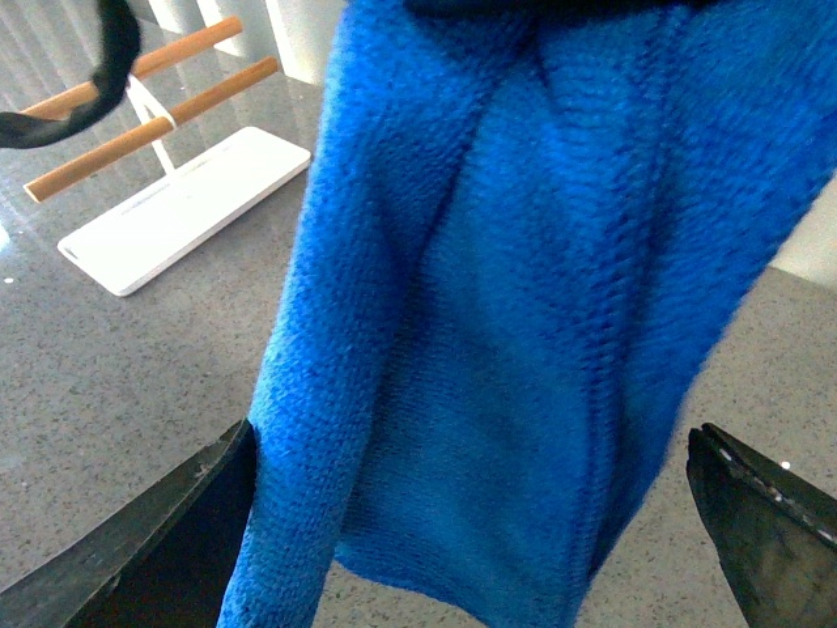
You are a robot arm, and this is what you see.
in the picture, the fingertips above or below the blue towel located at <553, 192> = below
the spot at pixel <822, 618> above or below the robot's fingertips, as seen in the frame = below
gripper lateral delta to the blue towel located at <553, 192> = 11 millimeters right
